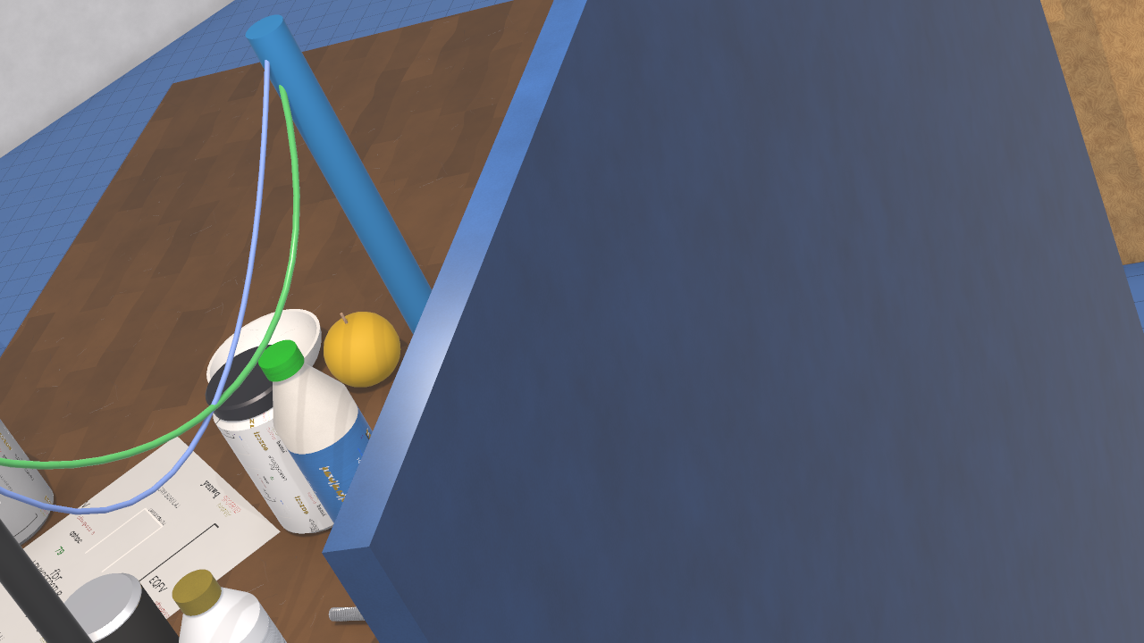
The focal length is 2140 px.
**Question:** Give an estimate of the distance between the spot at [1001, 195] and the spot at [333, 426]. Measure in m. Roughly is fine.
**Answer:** 0.6

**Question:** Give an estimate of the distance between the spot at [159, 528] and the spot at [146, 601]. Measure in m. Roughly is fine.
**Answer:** 0.3

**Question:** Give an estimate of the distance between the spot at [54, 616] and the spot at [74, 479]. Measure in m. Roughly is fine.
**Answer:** 0.7

